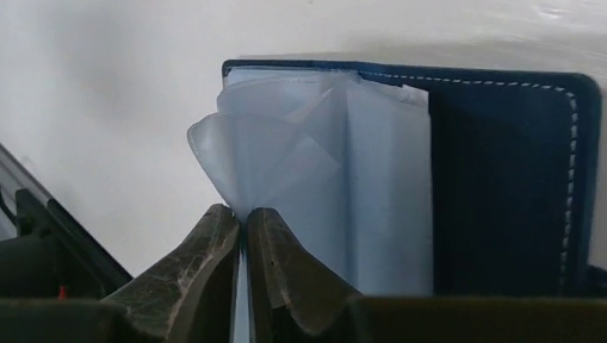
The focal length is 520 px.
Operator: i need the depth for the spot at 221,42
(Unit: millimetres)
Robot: About 234 mm.
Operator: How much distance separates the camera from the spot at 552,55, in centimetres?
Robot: About 14.0 cm.
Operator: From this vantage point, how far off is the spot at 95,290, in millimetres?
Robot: About 370 mm.
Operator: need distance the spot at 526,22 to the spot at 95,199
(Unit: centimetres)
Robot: About 31.3 cm.
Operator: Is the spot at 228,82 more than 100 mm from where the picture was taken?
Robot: Yes.
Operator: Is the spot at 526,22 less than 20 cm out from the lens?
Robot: Yes.
